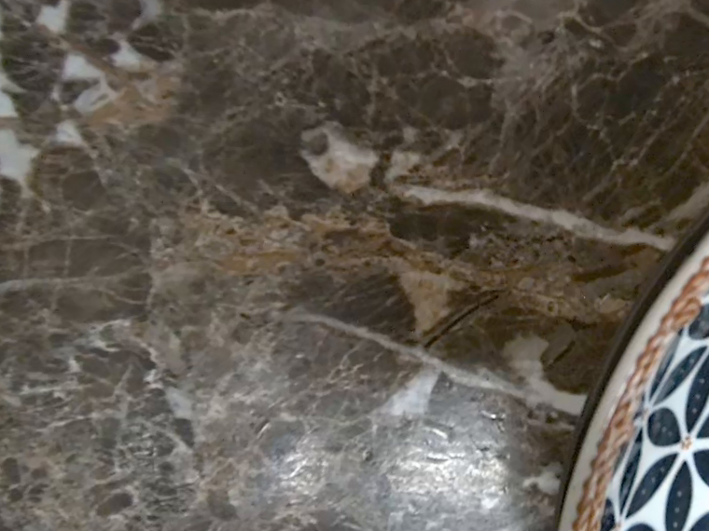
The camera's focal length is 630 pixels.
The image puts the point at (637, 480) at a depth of 12.1 cm.
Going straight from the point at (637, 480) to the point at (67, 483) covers 13.0 cm.
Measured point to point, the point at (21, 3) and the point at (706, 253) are 14.9 cm apart.
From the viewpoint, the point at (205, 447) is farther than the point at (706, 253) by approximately 6.4 cm.
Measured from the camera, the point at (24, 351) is 16.9 cm away.
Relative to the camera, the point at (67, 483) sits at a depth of 17.3 cm.
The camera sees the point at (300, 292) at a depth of 15.8 cm.
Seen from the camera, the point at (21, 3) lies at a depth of 15.7 cm.
